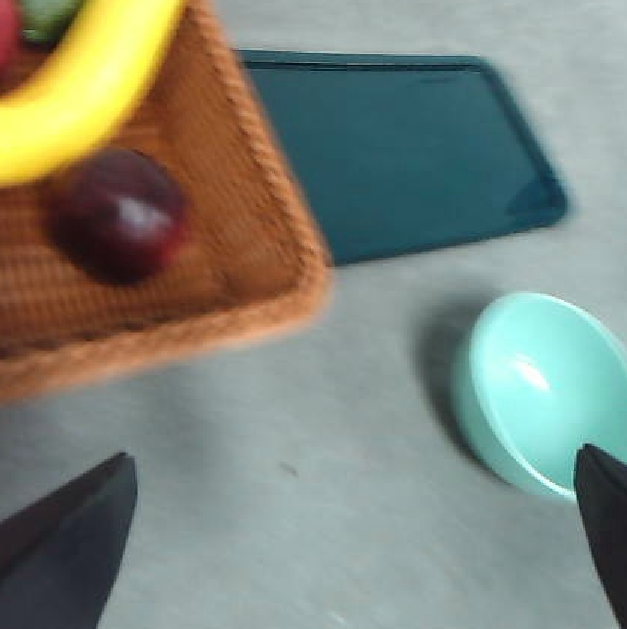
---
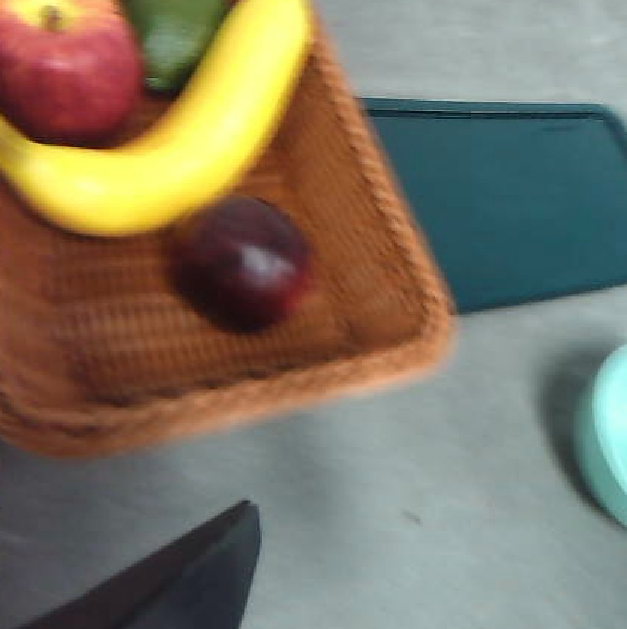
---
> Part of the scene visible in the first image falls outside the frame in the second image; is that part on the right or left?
Right.
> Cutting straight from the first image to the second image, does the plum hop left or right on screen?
Right.
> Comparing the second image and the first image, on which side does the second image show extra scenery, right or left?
Left.
